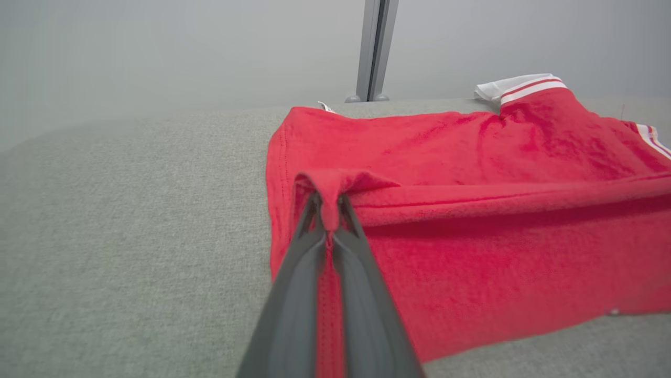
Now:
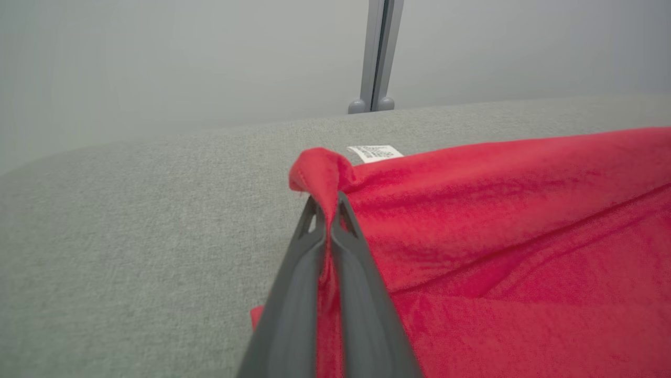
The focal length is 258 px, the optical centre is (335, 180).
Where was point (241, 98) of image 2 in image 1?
[243, 88]
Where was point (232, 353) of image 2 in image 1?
[201, 266]
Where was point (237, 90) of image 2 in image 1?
[240, 80]
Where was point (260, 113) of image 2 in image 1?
[261, 103]
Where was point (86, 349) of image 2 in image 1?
[86, 260]
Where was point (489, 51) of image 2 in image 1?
[482, 52]
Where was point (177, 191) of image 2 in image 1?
[174, 153]
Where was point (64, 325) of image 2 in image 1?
[71, 244]
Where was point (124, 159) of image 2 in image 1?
[131, 129]
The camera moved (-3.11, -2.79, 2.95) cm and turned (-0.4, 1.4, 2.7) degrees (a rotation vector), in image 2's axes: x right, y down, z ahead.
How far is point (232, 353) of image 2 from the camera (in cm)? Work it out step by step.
In image 1: (201, 266)
Lens distortion: small
With the camera's turn undone = (201, 266) rotated by (0.4, -1.4, -2.7) degrees = (197, 272)
Disparity in y = 272 - 353 = -81 px
Pixels from centre = 272 - 180 = 92 px
Depth = (focal length * move down - pixels from centre * move ahead) / disparity = (258 * (-2.79) - 92 * 2.95) / (-81) = (-719.82 - 271.4) / (-81) = -991.22 / (-81) = 12.2 cm
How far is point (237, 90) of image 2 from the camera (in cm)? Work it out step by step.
In image 1: (240, 80)
Lens distortion: small
With the camera's turn undone = (240, 80) rotated by (0.4, -1.4, -2.7) degrees = (228, 82)
Disparity in x = 228 - 237 = -9 px, too small to triangulate
Depth by eye ≈ 51.4 cm
